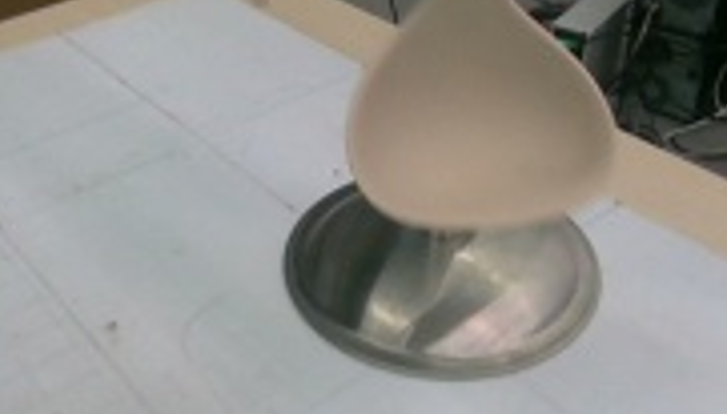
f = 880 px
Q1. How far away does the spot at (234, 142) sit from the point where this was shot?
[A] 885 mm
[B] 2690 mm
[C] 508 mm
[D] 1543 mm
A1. C

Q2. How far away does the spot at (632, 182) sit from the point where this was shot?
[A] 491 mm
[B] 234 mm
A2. A

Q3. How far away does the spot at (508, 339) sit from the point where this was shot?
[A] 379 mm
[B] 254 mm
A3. A

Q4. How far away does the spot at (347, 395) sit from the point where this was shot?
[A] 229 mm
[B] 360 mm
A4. B

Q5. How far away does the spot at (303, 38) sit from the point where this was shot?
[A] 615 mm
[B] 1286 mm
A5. A

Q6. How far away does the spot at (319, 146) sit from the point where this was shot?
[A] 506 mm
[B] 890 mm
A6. A

